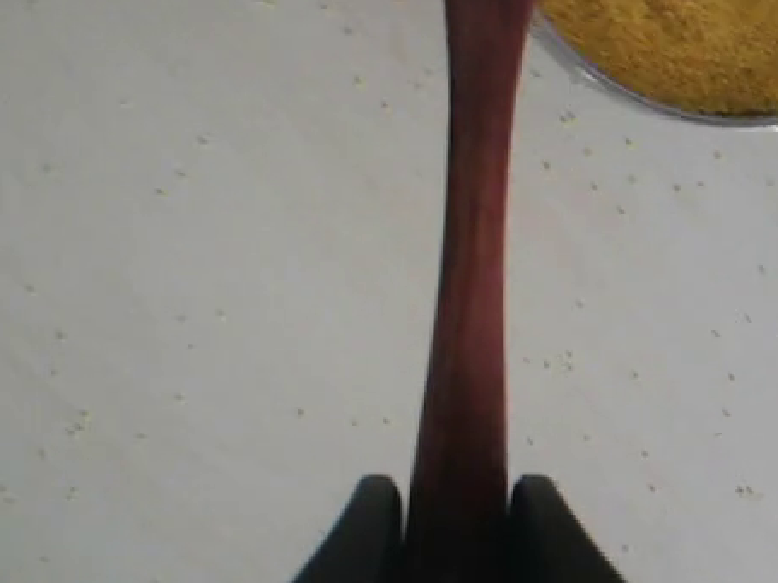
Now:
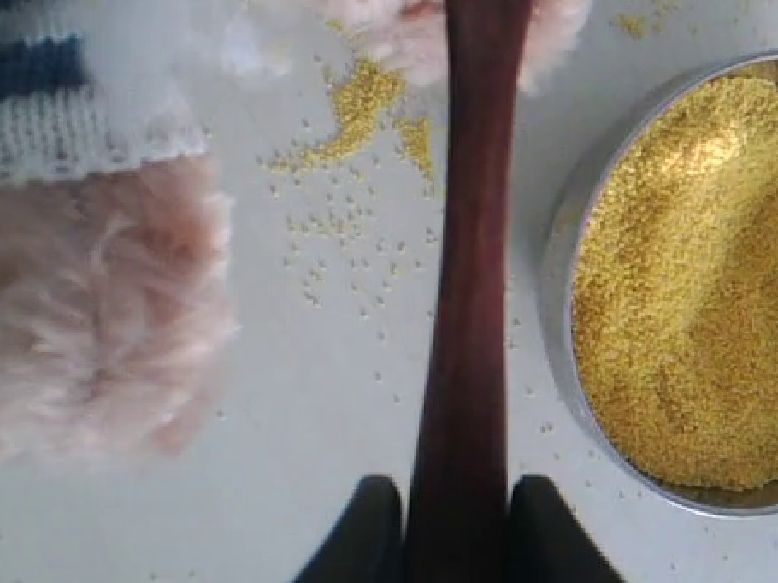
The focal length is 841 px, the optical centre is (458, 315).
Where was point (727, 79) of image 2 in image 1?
out of view
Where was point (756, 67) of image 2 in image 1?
out of view
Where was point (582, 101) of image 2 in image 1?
out of view
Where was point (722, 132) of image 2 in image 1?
out of view
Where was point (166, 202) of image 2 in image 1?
out of view
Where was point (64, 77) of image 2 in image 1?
out of view
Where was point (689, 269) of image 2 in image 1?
out of view
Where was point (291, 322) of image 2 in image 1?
[247, 29]
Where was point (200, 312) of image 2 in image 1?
out of view
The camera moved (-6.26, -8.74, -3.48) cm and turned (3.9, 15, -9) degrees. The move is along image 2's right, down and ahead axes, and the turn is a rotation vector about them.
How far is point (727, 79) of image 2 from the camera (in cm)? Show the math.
In image 1: out of view, so can't triangulate
Depth ≈ 26.0 cm
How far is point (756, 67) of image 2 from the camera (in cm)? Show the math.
In image 1: out of view, so can't triangulate
Depth ≈ 25.1 cm
